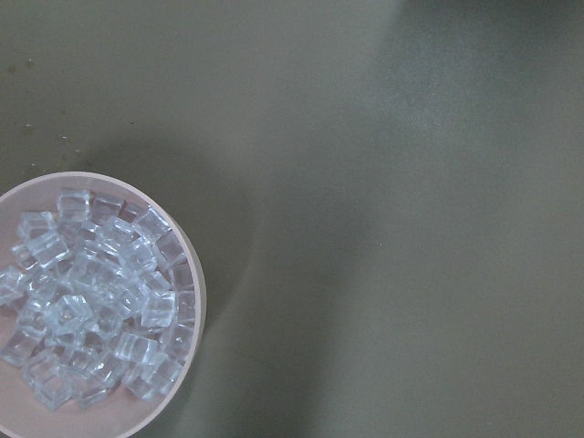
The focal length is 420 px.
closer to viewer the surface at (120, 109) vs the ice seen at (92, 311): ice seen at (92, 311)
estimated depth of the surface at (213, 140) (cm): 40.0
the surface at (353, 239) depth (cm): 37.8
